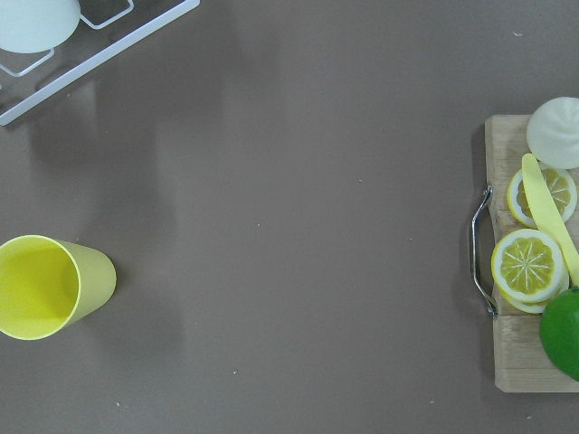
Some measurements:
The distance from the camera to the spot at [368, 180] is 379 mm.
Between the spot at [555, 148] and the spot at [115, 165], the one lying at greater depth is the spot at [115, 165].
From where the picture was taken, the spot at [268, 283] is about 374 mm away.
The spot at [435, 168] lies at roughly 378 mm from the camera.
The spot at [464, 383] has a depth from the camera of 360 mm.
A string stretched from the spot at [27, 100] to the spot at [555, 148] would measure 461 mm.
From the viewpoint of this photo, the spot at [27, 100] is 390 mm away.
